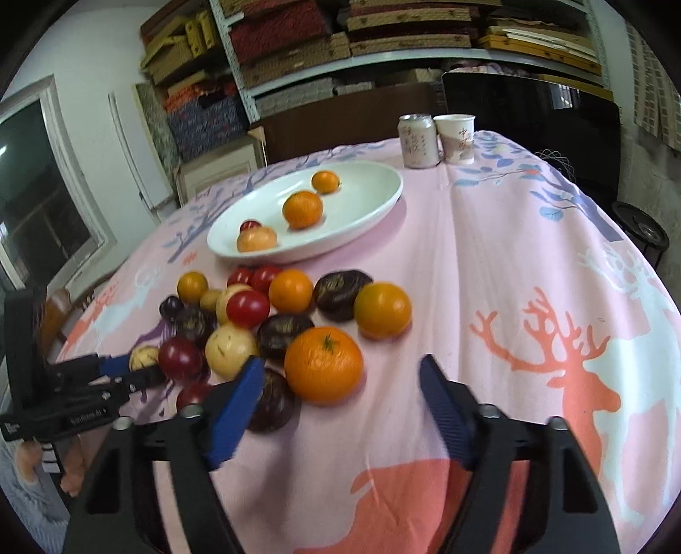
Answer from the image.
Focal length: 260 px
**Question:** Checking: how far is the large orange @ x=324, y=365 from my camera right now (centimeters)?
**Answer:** Roughly 13.2cm

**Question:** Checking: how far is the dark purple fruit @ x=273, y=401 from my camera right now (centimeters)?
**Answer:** Roughly 13.6cm

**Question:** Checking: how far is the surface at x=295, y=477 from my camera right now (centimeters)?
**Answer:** Roughly 11.5cm

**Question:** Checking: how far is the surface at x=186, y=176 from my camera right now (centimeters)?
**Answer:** Roughly 123.6cm

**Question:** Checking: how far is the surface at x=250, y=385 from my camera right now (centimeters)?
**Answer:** Roughly 9.6cm

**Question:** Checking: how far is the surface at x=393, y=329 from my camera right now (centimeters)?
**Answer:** Roughly 15.9cm

